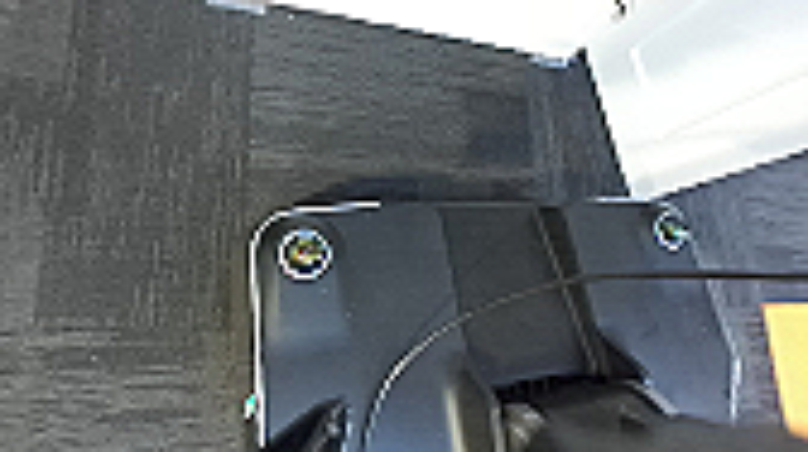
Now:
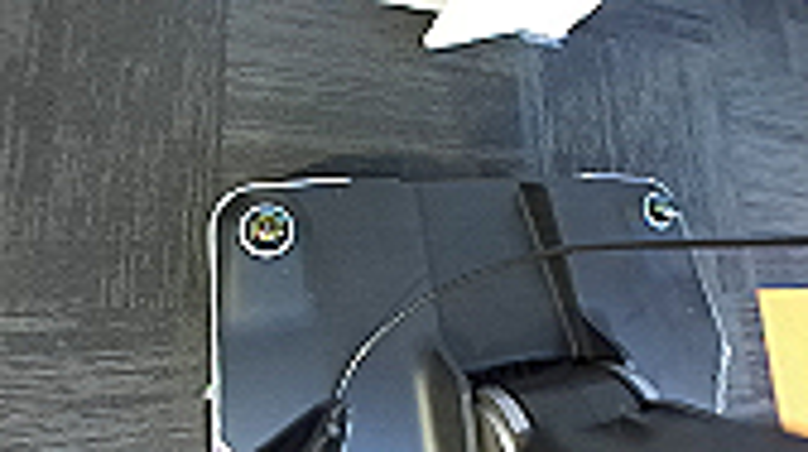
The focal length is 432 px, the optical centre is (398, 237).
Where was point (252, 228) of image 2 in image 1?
[291, 252]
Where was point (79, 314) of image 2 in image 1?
[111, 331]
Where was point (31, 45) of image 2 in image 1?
[69, 71]
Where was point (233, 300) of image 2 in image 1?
[274, 321]
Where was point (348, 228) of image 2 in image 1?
[380, 251]
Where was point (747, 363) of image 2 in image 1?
[755, 376]
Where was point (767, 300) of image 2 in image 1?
[772, 315]
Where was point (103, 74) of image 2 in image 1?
[136, 99]
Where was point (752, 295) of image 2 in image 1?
[757, 310]
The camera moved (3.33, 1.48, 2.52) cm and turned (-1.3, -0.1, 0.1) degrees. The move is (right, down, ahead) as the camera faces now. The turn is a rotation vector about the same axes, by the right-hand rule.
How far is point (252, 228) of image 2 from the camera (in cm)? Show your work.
Match in image 1: (291, 252)
Lens distortion: small
Corrected for the turn = (291, 252) rotated by (1.3, 0.1, -0.1) degrees = (292, 242)
Parallax in x = 292 - 252 = 40 px
Pixels from centre = 292 - 398 = -106 px
Depth = (focal length * move right - pixels from centre * move ahead) / parallax = (432 * 3.33 - (-106) * 2.52) / 40 = (1438.56 - (-267.12)) / 40 = 1705.68 / 40 = 42.6 cm
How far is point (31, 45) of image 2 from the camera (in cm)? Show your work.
Match in image 1: (69, 71)
Lens distortion: small
Corrected for the turn = (69, 71) rotated by (1.3, 0.1, -0.1) degrees = (67, 60)
Parallax in x = 67 - 31 = 36 px
Pixels from centre = 67 - 398 = -331 px
Depth = (focal length * move right - pixels from centre * move ahead) / parallax = (432 * 3.33 - (-331) * 2.52) / 36 = (1438.56 - (-834.12)) / 36 = 2272.68 / 36 = 63.1 cm
